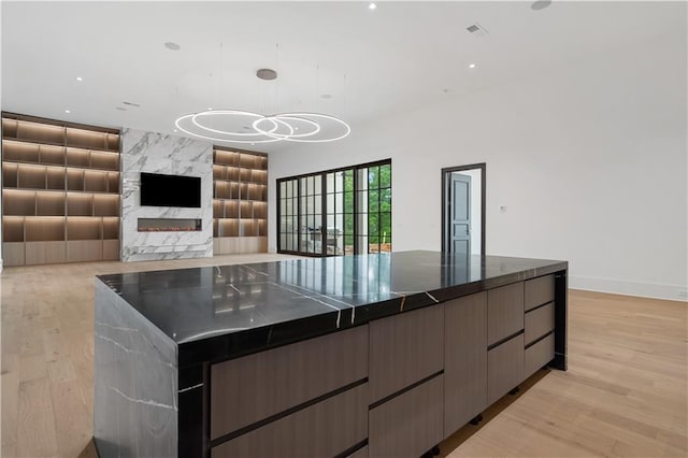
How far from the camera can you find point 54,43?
4789 millimetres

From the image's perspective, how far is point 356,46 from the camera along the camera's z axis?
15.9 ft

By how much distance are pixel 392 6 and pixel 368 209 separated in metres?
5.19

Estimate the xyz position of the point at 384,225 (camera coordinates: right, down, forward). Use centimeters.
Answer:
(92, -9, 838)

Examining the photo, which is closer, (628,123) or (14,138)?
(628,123)

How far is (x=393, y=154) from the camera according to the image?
802 cm

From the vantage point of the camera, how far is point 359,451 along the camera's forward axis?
1.21 metres

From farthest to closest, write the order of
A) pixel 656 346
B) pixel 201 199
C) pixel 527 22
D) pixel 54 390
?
pixel 201 199
pixel 527 22
pixel 656 346
pixel 54 390

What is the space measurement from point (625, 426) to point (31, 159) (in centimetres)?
1094

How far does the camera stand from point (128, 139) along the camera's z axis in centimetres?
894

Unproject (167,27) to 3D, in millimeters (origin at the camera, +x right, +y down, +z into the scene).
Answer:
(-2121, -2417, 4391)

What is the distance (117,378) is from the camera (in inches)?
50.8

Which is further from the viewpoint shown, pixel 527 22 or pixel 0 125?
pixel 0 125

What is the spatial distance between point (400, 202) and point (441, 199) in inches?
41.4

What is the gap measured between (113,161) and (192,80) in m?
4.68

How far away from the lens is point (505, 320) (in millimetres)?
1961

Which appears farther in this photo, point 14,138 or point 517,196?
point 14,138

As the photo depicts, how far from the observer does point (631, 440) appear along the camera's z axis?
5.58 ft

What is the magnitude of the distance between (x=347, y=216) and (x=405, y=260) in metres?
6.86

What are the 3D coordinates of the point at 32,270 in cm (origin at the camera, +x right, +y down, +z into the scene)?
(-628, 84, 739)

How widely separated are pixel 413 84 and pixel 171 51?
372 cm

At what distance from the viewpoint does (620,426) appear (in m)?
1.81

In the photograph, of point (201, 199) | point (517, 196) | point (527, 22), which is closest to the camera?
point (527, 22)
